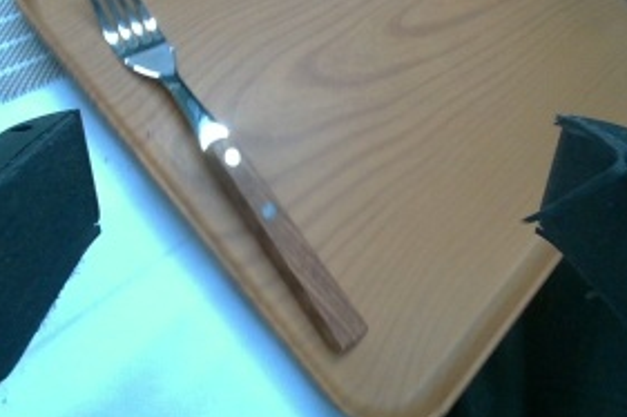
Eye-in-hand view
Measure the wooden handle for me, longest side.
Best guess, 10.1 centimetres.
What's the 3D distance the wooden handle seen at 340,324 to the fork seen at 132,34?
Straight line: 15.9 centimetres.
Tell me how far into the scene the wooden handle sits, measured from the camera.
About 19.5 centimetres from the camera.
